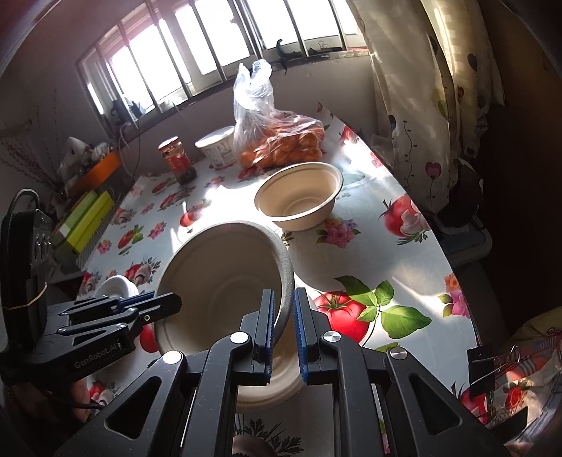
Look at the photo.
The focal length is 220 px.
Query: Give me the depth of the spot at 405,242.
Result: 0.232 meters
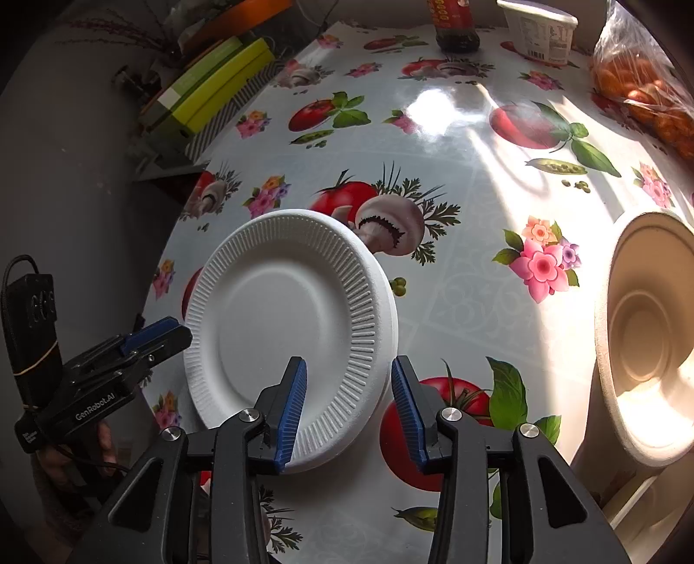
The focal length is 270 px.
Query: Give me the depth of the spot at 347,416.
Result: 0.123 meters
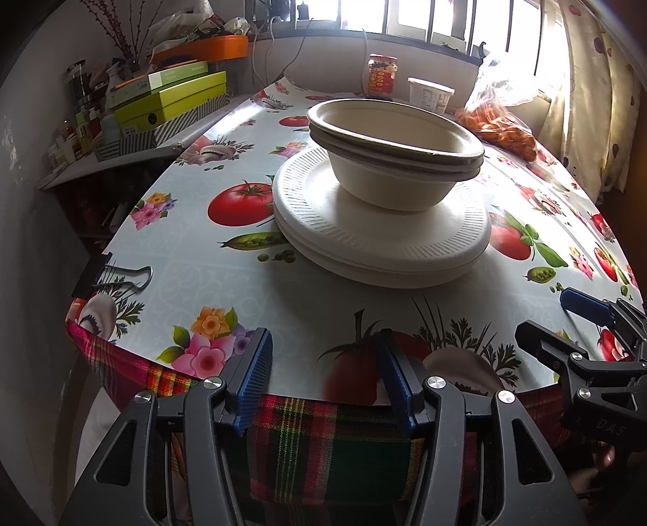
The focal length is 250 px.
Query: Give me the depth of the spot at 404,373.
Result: 0.084 meters
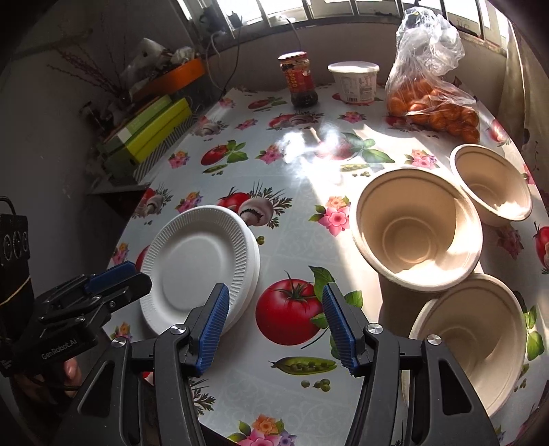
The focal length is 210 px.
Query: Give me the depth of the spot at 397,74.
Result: 0.259 meters
